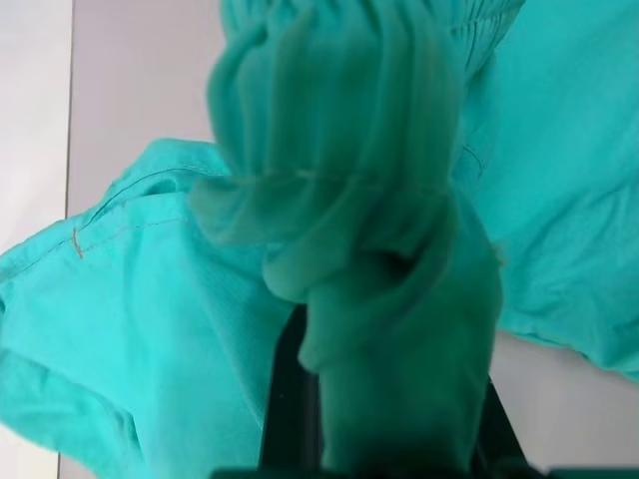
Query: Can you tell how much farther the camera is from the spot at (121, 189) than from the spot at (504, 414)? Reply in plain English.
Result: Just about 9.1 centimetres.
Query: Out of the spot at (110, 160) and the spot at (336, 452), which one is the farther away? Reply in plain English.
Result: Probably the spot at (110, 160).
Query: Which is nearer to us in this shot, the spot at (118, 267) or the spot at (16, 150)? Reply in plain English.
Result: The spot at (118, 267), by the look of it.
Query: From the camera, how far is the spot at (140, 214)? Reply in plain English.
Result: Around 13.6 centimetres.
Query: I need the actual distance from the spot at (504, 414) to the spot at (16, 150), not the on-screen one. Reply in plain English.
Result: Roughly 30.6 centimetres in a straight line.
